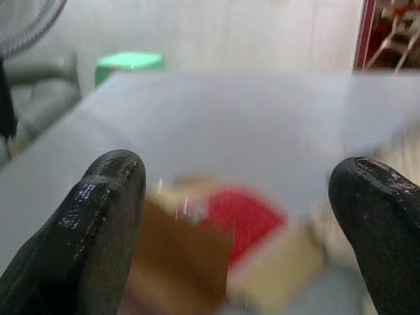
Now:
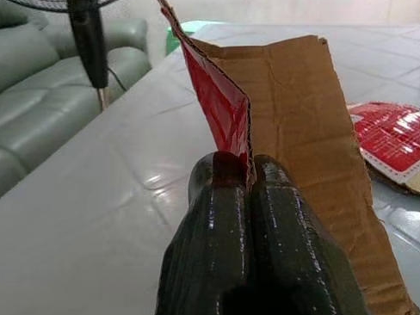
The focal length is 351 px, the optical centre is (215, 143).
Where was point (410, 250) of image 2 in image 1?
out of view
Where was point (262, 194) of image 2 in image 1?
on the gripper
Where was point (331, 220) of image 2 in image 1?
out of view
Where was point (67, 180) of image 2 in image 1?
out of view
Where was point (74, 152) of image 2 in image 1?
out of view
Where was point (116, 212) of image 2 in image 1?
out of view
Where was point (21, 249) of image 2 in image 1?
out of view
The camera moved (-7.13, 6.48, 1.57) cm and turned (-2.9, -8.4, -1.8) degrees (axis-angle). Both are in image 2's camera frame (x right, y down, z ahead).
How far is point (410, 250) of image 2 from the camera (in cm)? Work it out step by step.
Same point in image 1: out of view, so can't triangulate
Estimated depth ≈ 17.4 cm
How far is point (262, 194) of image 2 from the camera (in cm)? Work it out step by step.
Same point in image 1: it moves with the camera, so can't triangulate
Estimated depth ≈ 7.4 cm
